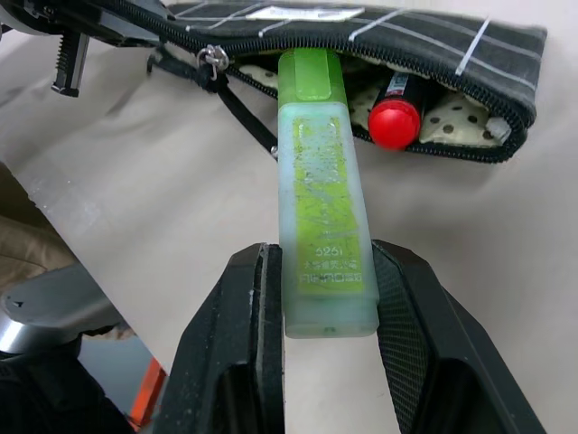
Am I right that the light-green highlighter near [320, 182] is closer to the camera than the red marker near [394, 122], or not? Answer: Yep
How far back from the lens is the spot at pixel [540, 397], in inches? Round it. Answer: 5
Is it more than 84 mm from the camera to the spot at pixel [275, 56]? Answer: Yep
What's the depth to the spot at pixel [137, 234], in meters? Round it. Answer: 0.22
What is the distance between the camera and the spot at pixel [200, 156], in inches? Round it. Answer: 9
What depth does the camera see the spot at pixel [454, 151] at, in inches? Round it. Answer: 5
